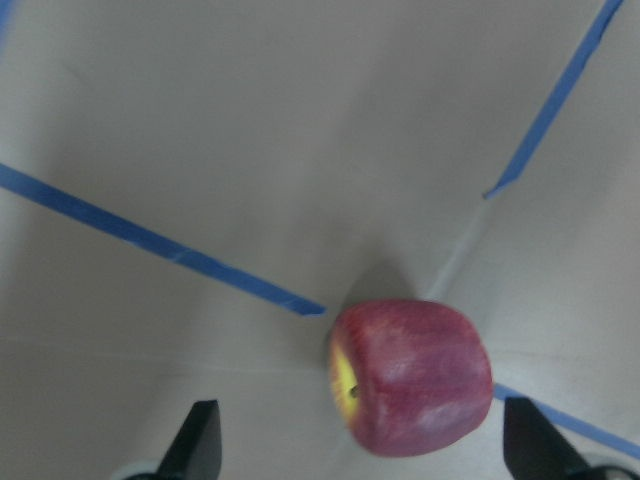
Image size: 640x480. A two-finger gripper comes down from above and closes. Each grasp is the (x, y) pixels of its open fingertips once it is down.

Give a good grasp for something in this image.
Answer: [[327, 380], [494, 362]]

